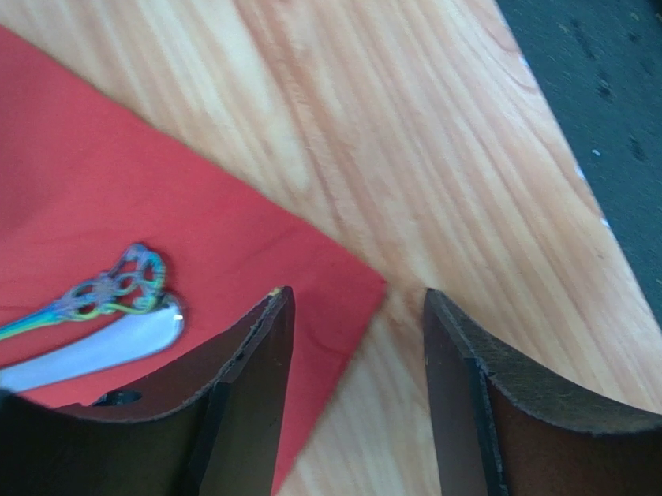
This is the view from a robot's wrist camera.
Quick one: depth of point (396, 69)? Answer: About 147mm
Quick one: depth of point (391, 23)? Answer: About 146mm
Quick one: depth of point (306, 387)? Answer: About 172mm
